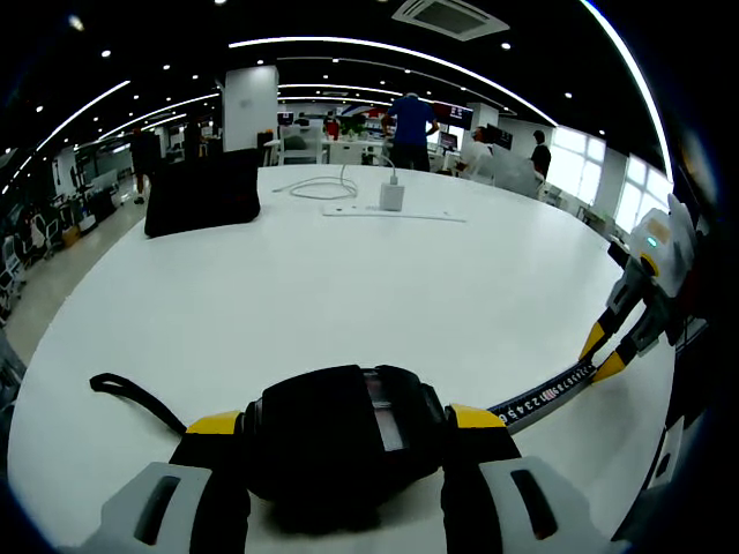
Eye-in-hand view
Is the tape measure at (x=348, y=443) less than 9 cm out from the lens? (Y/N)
Y.
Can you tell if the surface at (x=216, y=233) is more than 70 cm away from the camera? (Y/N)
N.
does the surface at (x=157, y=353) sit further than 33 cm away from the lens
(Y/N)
N.
